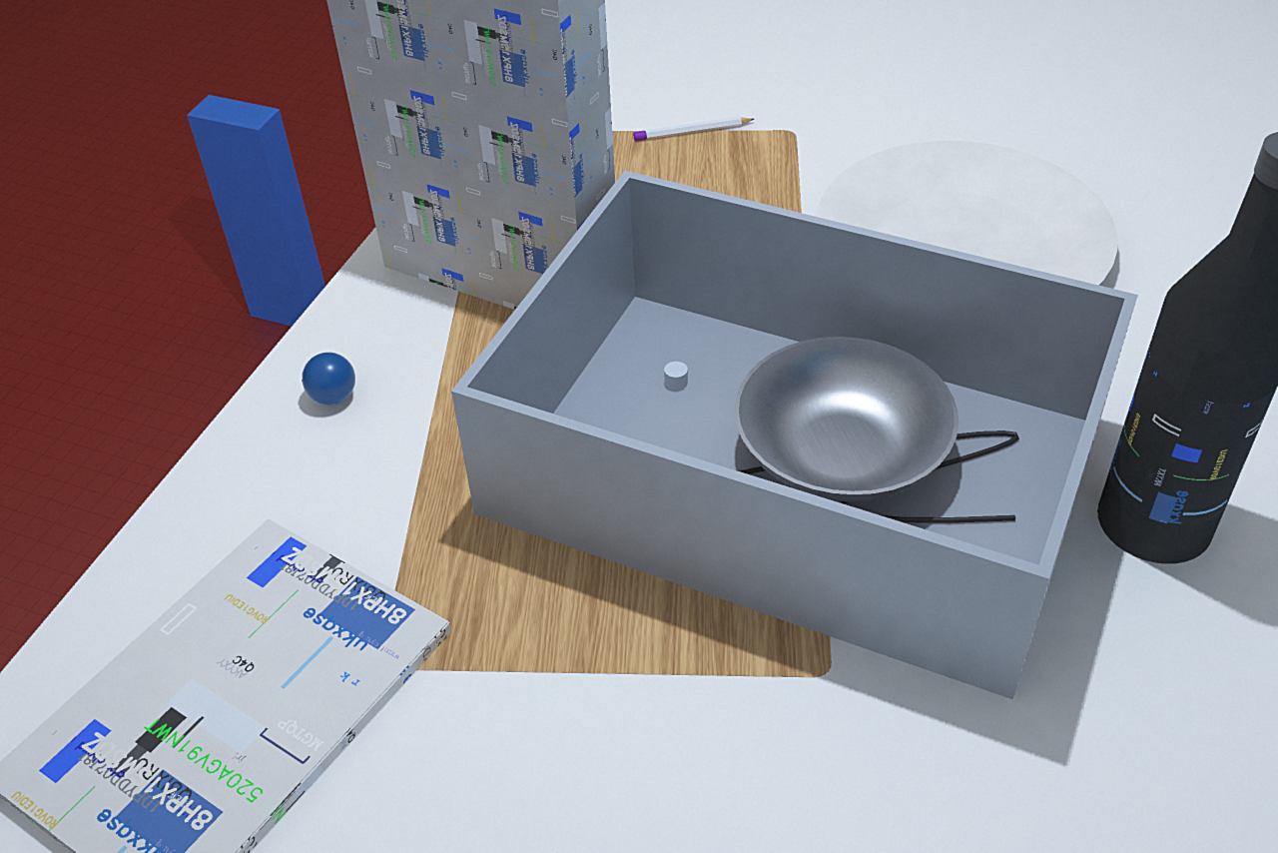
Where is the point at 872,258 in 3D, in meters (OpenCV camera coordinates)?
(0.167, -0.121, 0.965)

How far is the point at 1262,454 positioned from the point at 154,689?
769 millimetres

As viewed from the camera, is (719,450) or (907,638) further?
(719,450)

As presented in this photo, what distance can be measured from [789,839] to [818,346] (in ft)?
1.225

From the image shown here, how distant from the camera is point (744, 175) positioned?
47.74 inches

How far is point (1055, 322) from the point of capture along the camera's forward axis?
3.063 ft

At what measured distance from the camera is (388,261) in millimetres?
1129

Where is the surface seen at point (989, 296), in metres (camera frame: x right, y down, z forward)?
(0.246, -0.091, 0.943)

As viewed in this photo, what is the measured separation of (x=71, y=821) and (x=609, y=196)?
1.800 feet

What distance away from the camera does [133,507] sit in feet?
7.116

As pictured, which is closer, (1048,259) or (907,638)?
(907,638)

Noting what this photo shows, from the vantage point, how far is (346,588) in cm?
88.7

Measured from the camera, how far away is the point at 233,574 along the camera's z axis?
89.8 centimetres

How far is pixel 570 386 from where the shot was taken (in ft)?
3.350

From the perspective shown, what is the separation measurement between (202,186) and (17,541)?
37.42 inches

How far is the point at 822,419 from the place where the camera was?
3.216 feet
